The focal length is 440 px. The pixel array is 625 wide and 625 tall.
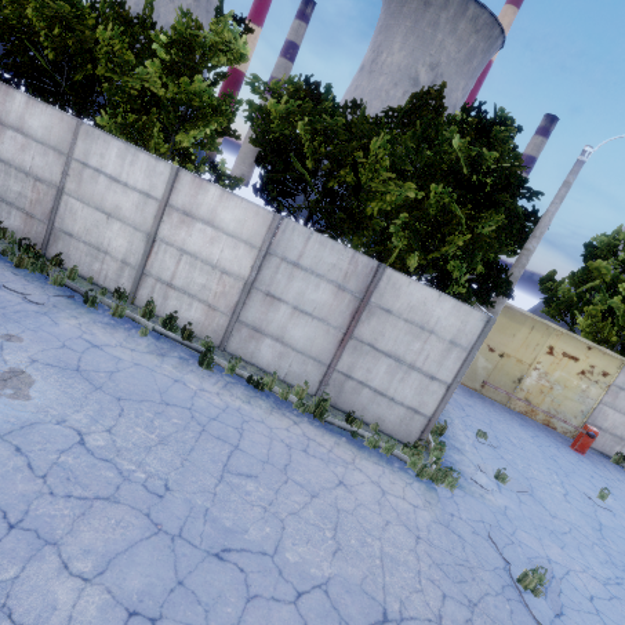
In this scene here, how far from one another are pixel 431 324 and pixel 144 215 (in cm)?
754

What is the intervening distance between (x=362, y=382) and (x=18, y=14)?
48.5 ft

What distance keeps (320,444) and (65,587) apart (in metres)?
5.47

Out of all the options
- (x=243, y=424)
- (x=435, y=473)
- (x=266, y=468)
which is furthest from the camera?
(x=435, y=473)

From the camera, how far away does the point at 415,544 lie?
7.49 metres

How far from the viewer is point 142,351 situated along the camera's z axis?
954 cm

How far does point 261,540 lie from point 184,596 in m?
1.43

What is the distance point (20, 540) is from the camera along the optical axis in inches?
182

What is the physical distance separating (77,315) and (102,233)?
105 inches

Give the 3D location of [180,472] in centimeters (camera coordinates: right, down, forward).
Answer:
(-200, 242, 660)

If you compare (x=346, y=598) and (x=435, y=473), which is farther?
(x=435, y=473)

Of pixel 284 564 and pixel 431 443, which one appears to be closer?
pixel 284 564

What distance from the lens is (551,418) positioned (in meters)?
18.6

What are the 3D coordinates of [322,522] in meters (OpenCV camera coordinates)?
(0.15, 3.34, 6.96)

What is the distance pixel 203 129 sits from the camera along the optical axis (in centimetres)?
1231

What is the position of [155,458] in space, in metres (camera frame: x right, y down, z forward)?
(-2.39, 2.23, 6.64)

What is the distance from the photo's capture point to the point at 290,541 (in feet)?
20.6

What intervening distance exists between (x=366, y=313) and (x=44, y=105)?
31.4ft

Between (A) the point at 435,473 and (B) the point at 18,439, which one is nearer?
(B) the point at 18,439

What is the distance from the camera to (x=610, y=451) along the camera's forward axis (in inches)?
725

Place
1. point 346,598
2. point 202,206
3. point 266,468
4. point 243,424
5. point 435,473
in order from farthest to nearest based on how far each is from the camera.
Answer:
point 202,206
point 435,473
point 243,424
point 266,468
point 346,598

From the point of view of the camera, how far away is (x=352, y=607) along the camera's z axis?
5.69m

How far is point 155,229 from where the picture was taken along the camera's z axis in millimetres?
11034
